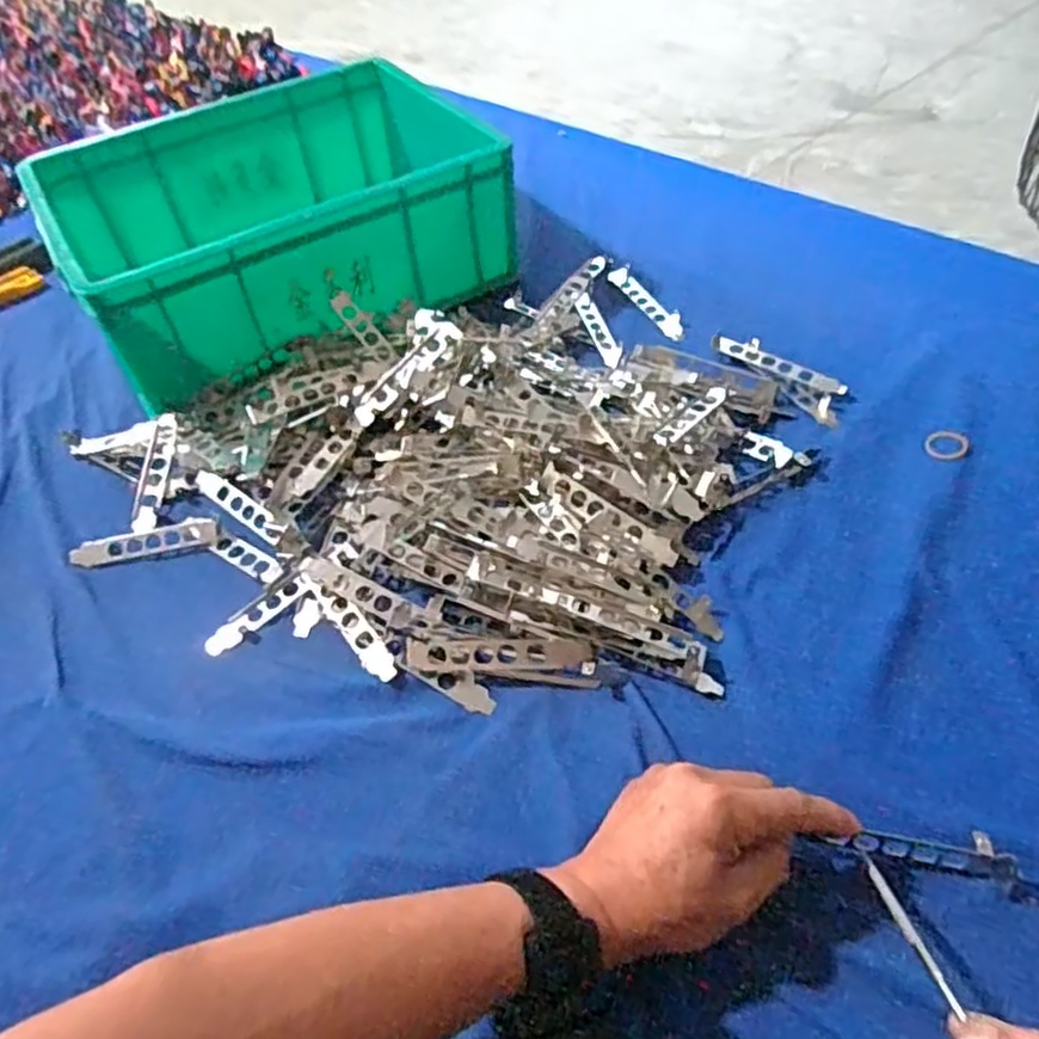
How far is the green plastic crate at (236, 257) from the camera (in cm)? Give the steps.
Endpoints: (75, 299), (503, 135)
Actual size ≈ 47.3 cm
Size in pixels = √((503 − 75)² + (299 − 135)²) = 458 px
Focal length ≈ 790 px
Distance = focal length × actual size ÷ size in pixels = 790 × 47.3 ÷ 458 = 81.6 cm
